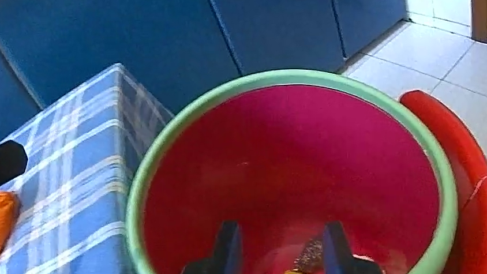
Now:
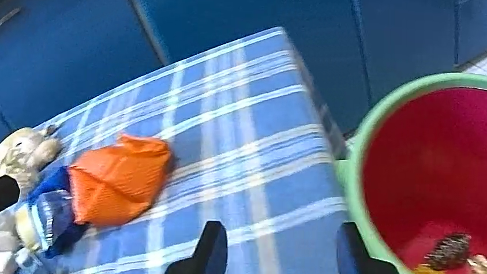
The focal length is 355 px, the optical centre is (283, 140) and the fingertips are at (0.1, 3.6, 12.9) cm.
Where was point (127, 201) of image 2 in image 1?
out of view
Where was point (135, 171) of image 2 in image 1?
out of view
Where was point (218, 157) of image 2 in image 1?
[46, 199]
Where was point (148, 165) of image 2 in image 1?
out of view
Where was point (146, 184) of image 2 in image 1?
out of view
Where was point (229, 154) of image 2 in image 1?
[53, 195]
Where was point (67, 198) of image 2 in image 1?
out of view
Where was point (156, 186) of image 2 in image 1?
[3, 232]
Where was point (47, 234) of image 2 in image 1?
out of view
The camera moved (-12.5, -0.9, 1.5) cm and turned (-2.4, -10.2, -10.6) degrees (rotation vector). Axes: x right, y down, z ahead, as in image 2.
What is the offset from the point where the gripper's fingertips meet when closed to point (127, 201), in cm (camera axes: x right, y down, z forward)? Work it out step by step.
Match in image 1: out of view, so can't triangulate
Estimated depth ≈ 27.8 cm
Right of the camera ≈ -13.2 cm
Down from the camera ≈ 5.1 cm
From the fingertips = (right, down, depth) − fingertips = (-13.2, 5.1, 27.8) − (0.1, 3.6, 12.9) = (-13.3, 1.5, 14.9) cm
Between the fingers? no
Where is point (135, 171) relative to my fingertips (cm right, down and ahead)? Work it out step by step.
Match in image 1: out of view, so can't triangulate
Estimated depth ≈ 27.8 cm
Right of the camera ≈ -12.4 cm
Down from the camera ≈ 2.6 cm
From the fingertips = (right, down, depth) − fingertips = (-12.4, 2.6, 27.8) − (0.1, 3.6, 12.9) = (-12.5, -1.0, 14.9) cm
Between the fingers? no
